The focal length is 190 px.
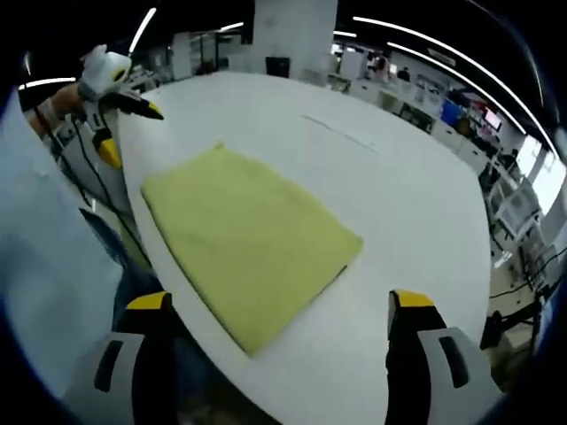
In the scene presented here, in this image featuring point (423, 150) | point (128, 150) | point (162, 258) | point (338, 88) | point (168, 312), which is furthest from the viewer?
point (338, 88)

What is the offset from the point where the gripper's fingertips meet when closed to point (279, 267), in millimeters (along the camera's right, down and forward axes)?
(-12, 11, 95)

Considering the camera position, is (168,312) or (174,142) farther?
(174,142)

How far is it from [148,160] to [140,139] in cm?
19.7

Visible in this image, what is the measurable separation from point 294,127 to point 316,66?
251.4 centimetres

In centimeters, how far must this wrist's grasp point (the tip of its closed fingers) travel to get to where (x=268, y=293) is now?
8.5

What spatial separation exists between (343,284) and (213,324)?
166 mm

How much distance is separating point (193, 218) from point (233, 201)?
0.069 m

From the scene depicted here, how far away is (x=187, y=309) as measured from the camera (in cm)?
18.4

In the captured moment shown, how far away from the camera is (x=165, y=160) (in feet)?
1.241

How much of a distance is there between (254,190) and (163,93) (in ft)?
4.603

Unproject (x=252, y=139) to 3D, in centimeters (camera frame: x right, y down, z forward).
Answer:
(-7.0, -18.8, 44.7)

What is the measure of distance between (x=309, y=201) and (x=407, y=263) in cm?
19.2

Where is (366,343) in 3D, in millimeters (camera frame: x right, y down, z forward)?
(102, 154, 165)

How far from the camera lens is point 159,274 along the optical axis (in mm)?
208

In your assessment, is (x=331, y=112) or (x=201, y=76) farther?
(x=201, y=76)

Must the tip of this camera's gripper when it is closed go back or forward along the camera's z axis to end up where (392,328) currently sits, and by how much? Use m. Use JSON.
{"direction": "back", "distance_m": 0.056}

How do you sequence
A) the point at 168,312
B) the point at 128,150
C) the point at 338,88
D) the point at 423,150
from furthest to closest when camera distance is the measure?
the point at 338,88 → the point at 423,150 → the point at 128,150 → the point at 168,312

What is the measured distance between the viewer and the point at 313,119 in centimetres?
57.8

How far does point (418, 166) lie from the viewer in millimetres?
444

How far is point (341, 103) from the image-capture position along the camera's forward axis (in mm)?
787

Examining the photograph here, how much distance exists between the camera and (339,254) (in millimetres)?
235

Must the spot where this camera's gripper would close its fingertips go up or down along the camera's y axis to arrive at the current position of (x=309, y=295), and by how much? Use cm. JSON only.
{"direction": "down", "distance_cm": 3.9}

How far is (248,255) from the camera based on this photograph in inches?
9.19

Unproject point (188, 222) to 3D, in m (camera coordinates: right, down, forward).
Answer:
(-0.139, 0.014, 0.263)

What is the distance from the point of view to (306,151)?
42.0 cm

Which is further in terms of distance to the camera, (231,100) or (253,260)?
(231,100)
